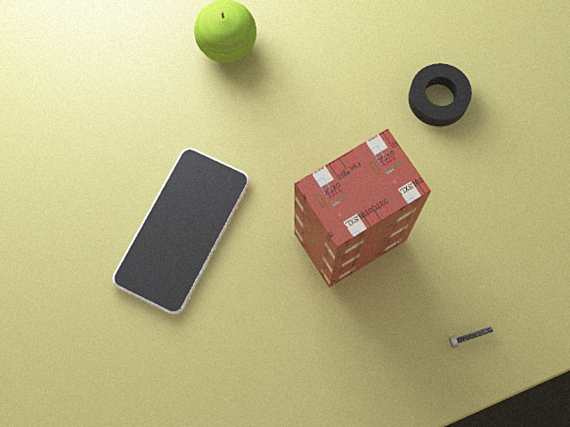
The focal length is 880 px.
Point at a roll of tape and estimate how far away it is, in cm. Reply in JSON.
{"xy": [443, 78], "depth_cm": 89.6}
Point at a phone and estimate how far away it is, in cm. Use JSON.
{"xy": [181, 231], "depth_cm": 86.2}
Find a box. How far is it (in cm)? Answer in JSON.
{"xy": [358, 206], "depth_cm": 70.5}
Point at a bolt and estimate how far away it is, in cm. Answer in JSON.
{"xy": [467, 337], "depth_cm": 83.1}
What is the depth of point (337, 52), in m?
0.92
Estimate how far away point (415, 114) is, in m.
0.90
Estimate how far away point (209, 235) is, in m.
0.86
